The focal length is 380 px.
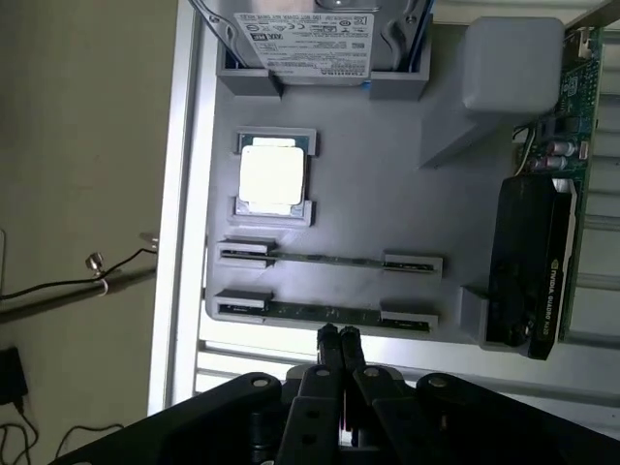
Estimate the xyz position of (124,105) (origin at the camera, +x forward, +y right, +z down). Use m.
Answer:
(1.191, -0.582, -0.415)

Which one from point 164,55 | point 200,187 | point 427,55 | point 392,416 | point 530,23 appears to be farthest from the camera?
point 164,55

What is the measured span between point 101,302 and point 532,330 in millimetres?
1309

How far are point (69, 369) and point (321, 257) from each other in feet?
4.393

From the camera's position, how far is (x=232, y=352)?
28.5 cm

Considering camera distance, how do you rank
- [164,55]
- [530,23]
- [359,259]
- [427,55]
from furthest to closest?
1. [164,55]
2. [359,259]
3. [427,55]
4. [530,23]

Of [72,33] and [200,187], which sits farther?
[72,33]

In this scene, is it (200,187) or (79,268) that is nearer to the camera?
(200,187)

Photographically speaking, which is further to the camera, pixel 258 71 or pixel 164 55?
pixel 164 55

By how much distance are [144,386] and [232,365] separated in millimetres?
1111

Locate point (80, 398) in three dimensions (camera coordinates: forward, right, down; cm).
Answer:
(124.6, -75.4, 53.5)

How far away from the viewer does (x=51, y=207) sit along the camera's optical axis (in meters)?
1.242

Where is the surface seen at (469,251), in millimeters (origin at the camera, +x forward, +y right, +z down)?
(250, 105, 10)

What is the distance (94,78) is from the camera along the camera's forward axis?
1.205 meters

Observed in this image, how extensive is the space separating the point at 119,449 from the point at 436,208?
22.4 cm

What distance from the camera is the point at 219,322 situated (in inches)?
11.06

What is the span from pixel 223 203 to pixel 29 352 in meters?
1.393

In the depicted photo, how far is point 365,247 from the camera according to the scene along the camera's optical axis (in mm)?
260

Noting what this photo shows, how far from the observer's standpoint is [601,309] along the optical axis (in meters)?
0.252

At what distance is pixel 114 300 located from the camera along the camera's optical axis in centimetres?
121.6

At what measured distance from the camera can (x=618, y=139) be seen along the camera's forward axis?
0.809 feet

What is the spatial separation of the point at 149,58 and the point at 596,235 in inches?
50.21

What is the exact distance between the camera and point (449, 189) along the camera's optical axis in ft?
0.823
